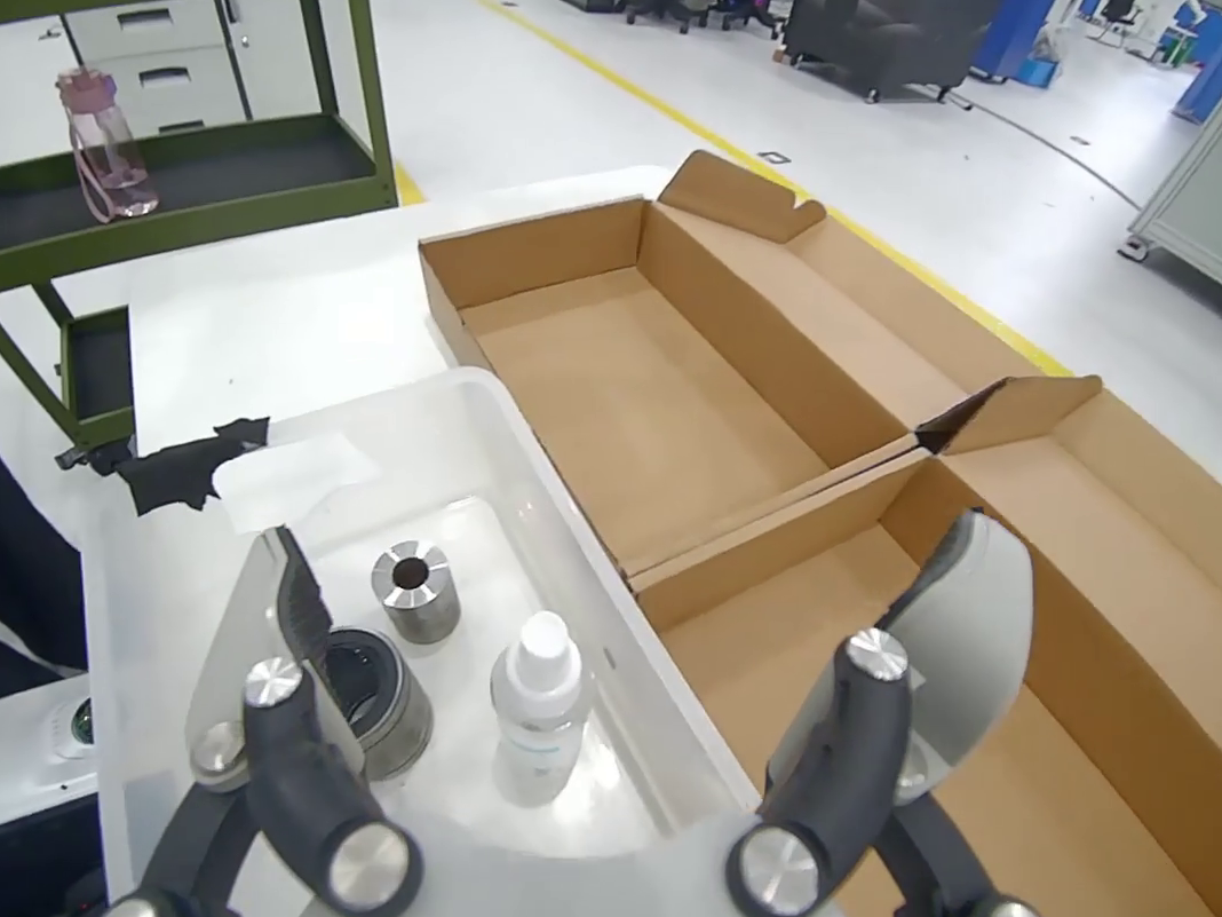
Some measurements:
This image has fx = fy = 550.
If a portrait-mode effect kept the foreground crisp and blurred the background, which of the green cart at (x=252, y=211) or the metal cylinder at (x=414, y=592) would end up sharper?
The metal cylinder.
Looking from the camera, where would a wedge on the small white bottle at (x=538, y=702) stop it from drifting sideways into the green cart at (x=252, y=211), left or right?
Left.
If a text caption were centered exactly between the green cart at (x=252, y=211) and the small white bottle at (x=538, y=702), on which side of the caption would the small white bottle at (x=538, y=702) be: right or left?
Right.
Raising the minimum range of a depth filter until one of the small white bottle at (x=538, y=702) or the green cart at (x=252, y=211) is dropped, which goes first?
The small white bottle.
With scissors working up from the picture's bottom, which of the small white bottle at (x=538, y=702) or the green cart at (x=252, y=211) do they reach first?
The small white bottle.
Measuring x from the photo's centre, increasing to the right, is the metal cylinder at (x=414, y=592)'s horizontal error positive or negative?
Negative.
